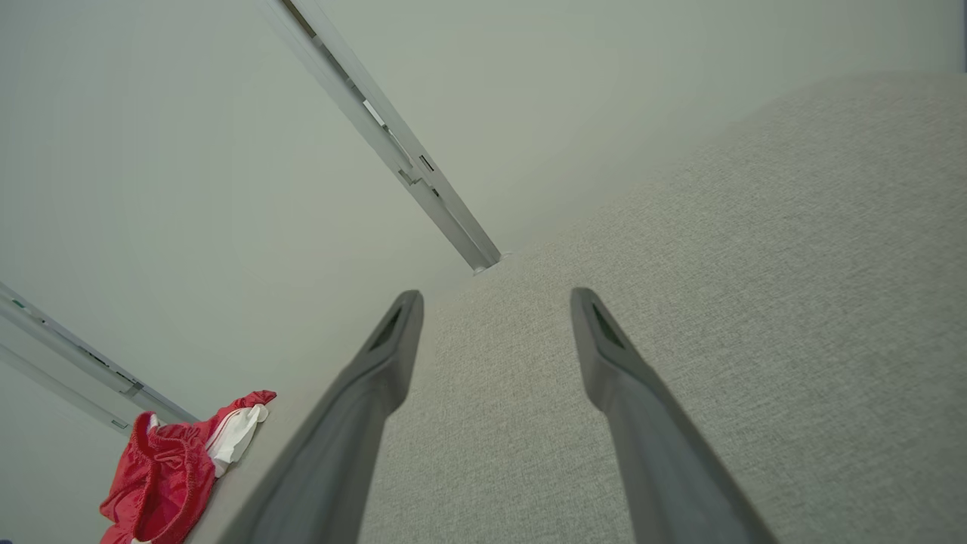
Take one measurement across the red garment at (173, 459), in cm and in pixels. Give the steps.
Actual span ≈ 12.5 cm
Edges: (132, 433), (213, 484)
Span in the image = √((213 - 132)² + (484 - 433)²) = 96 px
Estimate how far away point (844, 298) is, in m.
0.195
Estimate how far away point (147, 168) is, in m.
0.725
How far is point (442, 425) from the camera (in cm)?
29.9
